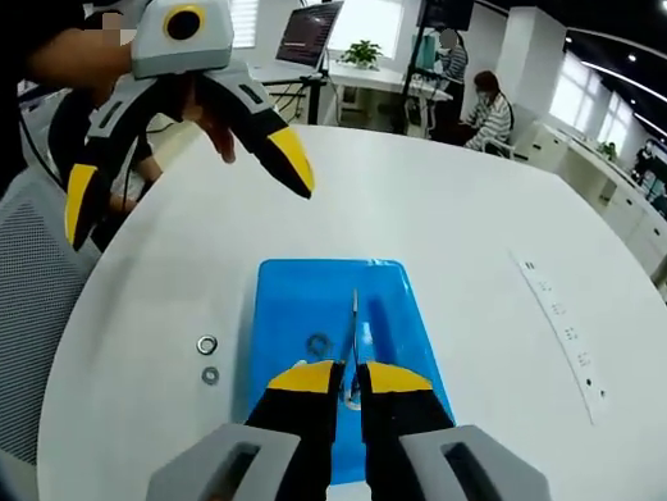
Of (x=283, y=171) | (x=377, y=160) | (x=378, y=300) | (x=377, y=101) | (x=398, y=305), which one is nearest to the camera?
(x=283, y=171)

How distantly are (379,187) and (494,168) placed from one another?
16.43 inches

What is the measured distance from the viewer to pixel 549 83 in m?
2.645

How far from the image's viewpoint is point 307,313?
0.245 m

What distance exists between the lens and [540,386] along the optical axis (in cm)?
19.2

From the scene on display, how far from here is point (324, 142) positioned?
56.1cm

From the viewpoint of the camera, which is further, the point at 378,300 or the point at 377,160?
the point at 377,160

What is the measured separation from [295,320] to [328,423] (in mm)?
175

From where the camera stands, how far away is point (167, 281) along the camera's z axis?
0.249 m

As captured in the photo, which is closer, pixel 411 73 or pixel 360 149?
pixel 360 149

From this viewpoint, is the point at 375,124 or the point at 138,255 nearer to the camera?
the point at 138,255

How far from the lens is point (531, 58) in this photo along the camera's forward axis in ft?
7.837

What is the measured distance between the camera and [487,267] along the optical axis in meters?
0.321

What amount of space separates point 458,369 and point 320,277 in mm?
154

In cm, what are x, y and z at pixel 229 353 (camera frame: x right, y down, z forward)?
(-8.9, 8.7, 20.7)

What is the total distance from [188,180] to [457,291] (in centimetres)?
43.5

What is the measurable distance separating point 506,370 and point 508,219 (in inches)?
12.57

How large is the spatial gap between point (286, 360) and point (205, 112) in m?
0.216

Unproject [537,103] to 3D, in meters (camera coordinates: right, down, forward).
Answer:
(3.198, -2.340, 2.910)

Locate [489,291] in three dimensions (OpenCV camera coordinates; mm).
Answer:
(189, 52, 289)

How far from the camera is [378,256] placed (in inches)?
12.40

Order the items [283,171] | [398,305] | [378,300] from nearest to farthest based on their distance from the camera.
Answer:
[283,171], [398,305], [378,300]

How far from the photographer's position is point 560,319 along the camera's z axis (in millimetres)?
257
